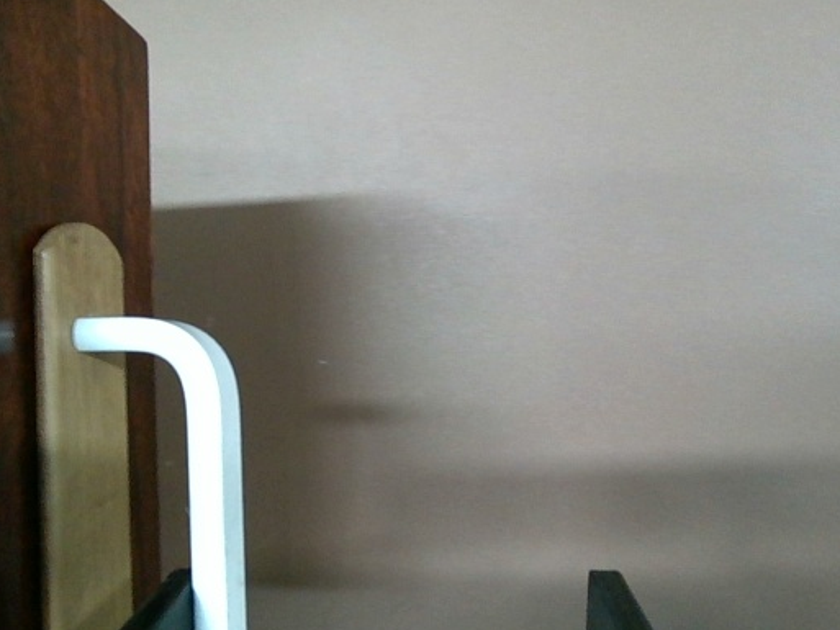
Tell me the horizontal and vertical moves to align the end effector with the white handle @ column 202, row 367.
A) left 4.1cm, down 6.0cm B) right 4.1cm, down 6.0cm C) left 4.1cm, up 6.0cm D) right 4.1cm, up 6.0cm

C

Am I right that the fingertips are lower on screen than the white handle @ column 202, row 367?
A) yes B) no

A

